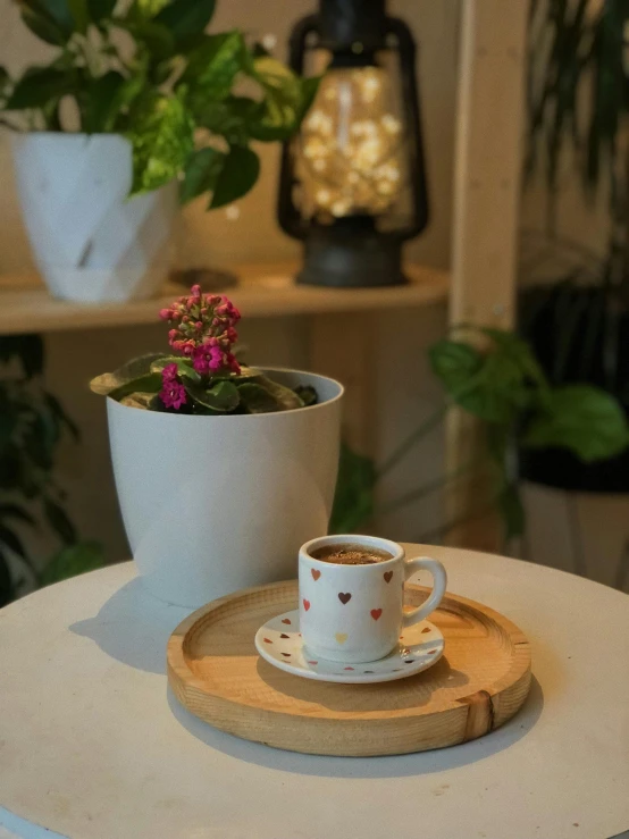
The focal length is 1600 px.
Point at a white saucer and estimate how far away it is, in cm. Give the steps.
Position in the image: (385, 669)
Edges: (256, 646), (439, 657)
Size in pixels = √((439 − 256)² + (657 − 646)²) = 183 px
Physical size ≈ 11.6 cm
Depth = focal length × physical size / size in pixels = 1600 × 11.6 / 183 = 101.4 cm
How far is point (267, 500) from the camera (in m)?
1.101
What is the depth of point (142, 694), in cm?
101.0
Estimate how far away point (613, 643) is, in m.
1.080
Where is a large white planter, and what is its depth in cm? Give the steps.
Position in the image: (225, 492)
Edges: (127, 537), (338, 437)
Size in pixels = √((338 − 127)² + (537 − 437)²) = 233 px
Physical size ≈ 16.1 cm
Depth = focal length × physical size / size in pixels = 1600 × 16.1 / 233 = 110.6 cm
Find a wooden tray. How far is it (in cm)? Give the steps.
Position in the image: (347, 711)
Edges: (170, 673), (528, 687)
Size in pixels = √((528 − 170)² + (687 − 673)²) = 358 px
Physical size ≈ 21.8 cm
Depth = focal length × physical size / size in pixels = 1600 × 21.8 / 358 = 97.4 cm
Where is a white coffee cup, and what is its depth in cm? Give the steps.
Position in the image: (359, 600)
Edges: (300, 621), (444, 569)
Size in pixels = √((444 − 300)² + (621 − 569)²) = 153 px
Physical size ≈ 9.5 cm
Depth = focal length × physical size / size in pixels = 1600 × 9.5 / 153 = 99.3 cm
